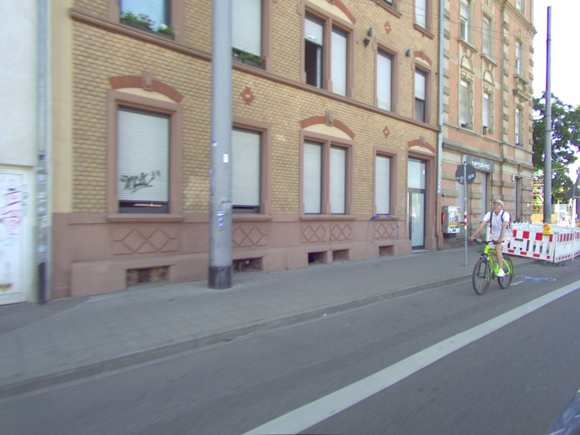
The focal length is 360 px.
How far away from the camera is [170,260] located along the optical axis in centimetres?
709

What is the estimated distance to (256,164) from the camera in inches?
341

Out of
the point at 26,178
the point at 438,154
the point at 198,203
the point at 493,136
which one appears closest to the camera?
the point at 26,178

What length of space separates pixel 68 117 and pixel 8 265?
2436 mm

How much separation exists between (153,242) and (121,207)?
0.85 m

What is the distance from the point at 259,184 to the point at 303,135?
72.4 inches

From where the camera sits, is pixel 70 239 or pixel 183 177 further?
pixel 183 177

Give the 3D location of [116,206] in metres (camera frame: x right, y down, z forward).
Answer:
(-3.19, -0.20, 6.74)

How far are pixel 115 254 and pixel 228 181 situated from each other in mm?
2758

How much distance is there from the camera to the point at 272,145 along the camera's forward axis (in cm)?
865

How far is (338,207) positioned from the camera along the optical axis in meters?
10.4

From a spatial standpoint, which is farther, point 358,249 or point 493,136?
point 493,136

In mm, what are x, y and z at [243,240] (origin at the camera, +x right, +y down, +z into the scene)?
(-1049, 493, 8213)

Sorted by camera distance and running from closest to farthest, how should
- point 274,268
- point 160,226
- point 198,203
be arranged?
point 160,226 → point 198,203 → point 274,268

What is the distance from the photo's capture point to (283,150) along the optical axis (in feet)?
29.1

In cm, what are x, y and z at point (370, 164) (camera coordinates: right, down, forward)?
(251, -158, 1107)

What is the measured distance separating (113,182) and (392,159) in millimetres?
8647

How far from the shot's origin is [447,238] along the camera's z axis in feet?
46.5

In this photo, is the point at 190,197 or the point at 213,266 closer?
the point at 213,266

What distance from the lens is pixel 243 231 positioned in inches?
323

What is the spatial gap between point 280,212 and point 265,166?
1.15 metres

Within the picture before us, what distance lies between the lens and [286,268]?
29.2 feet

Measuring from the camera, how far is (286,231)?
354 inches
